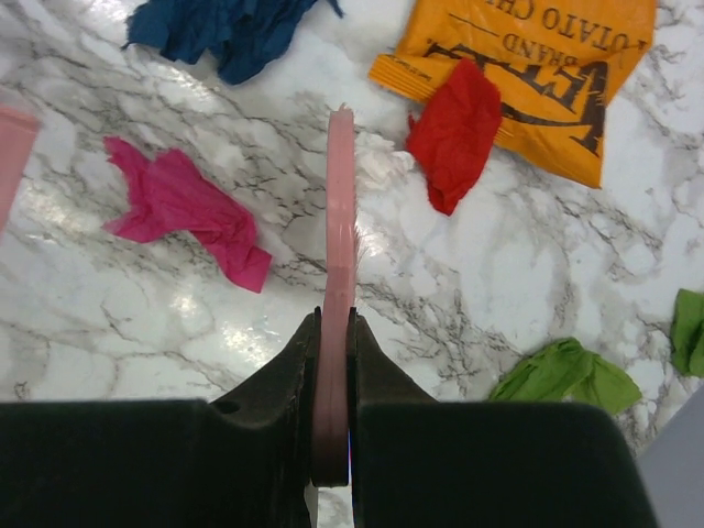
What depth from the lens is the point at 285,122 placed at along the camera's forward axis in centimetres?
26.9

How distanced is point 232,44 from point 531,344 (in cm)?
31.7

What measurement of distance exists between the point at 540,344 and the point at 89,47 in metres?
0.38

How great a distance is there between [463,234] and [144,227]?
0.22m

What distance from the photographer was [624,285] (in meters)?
0.38

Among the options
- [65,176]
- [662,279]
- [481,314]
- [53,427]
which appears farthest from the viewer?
[662,279]

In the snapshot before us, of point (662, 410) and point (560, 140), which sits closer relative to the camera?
point (560, 140)

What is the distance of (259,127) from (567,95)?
19.0 centimetres

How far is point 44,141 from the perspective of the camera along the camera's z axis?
0.24 meters

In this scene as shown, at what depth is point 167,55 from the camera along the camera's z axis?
0.746 feet

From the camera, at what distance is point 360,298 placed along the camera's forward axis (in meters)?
0.31

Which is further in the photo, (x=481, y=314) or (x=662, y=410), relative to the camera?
(x=662, y=410)

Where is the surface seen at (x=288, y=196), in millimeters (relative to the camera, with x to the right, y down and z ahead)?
(-43, -45, 281)

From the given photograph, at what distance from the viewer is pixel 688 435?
0.46m

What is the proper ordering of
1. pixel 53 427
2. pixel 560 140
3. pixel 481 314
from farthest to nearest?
pixel 481 314 → pixel 560 140 → pixel 53 427

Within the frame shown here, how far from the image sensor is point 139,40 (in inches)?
8.67

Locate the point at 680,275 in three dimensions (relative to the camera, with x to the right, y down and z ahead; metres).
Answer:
(0.299, 0.009, 0.393)

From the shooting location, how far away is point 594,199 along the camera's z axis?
346mm

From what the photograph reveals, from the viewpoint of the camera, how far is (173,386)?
0.962ft

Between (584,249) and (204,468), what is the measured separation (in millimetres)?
377

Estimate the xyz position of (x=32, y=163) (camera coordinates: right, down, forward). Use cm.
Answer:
(-18.1, -5.8, 23.9)

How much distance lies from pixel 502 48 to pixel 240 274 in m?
0.22
